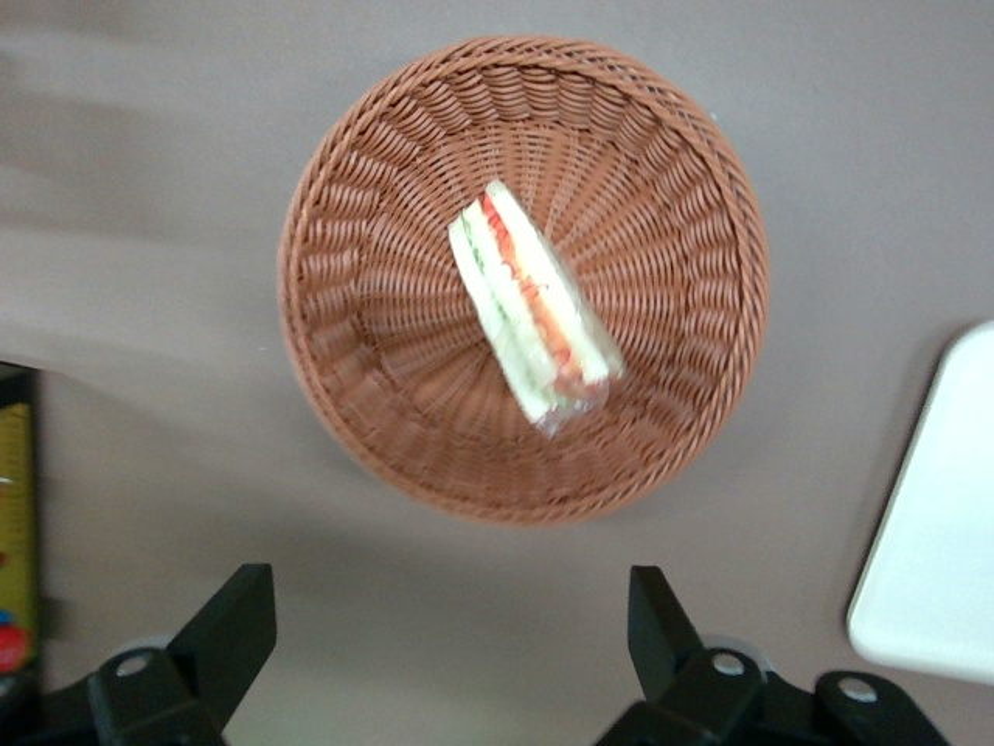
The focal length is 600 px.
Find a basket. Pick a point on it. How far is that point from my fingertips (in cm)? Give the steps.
Where the fingertips would meet: at (456, 574), depth ~ 16.3 cm
Basket: at (350, 233), depth ~ 38.6 cm
Ahead = object depth - fingertip depth = 38.6 - 16.3 = 22.3 cm
Right of the fingertips ~ -8.5 cm
Down from the fingertips ~ -14.7 cm
Distance = sqrt(ahead**2 + right**2 + down**2) = sqrt(22.3**2 + (-8.5)**2 + (-14.7)**2) = 28.0 cm
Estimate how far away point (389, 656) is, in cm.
50.3
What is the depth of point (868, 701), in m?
0.091
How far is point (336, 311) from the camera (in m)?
0.397
